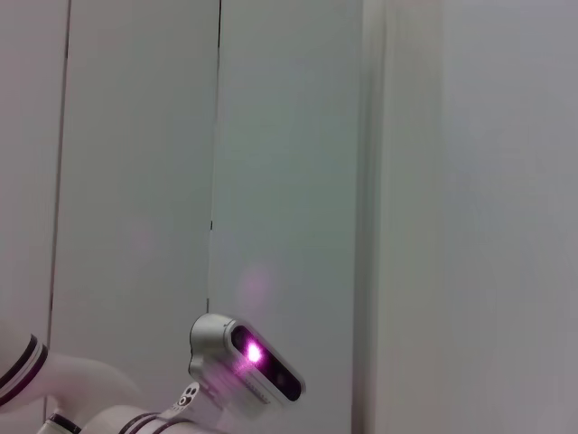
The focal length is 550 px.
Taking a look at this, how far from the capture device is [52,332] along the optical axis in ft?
4.541

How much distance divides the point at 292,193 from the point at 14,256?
70.5 centimetres

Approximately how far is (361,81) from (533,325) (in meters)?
0.871

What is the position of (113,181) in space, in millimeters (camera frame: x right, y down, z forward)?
(-459, -95, 1388)

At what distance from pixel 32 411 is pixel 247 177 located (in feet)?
2.603

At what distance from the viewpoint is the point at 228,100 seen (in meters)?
1.386

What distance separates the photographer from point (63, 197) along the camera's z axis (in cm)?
138.1

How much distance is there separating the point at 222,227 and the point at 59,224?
0.408 meters

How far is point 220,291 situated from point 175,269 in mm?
132

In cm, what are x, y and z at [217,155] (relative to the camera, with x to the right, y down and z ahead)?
(-19.6, -15.9, 137.7)

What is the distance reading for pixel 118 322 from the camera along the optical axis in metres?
1.398

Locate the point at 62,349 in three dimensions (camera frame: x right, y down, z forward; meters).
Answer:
(-0.584, 0.328, 1.387)

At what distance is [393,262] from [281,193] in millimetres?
368

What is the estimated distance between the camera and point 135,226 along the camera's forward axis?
1.395 metres

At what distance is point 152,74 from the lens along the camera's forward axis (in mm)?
1395

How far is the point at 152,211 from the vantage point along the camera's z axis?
1397 millimetres

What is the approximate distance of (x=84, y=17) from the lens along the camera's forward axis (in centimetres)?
138.2

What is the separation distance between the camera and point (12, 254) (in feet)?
4.493
